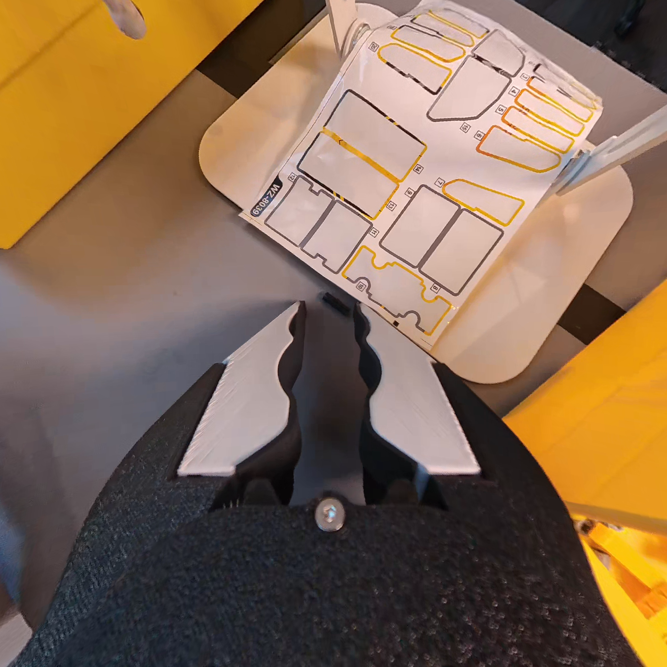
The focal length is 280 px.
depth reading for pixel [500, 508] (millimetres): 56
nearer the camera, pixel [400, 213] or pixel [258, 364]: pixel [258, 364]
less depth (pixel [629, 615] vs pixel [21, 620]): pixel [629, 615]
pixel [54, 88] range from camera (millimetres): 128
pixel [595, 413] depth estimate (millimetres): 85
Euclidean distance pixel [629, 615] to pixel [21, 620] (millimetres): 244
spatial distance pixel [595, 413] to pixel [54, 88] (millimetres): 252
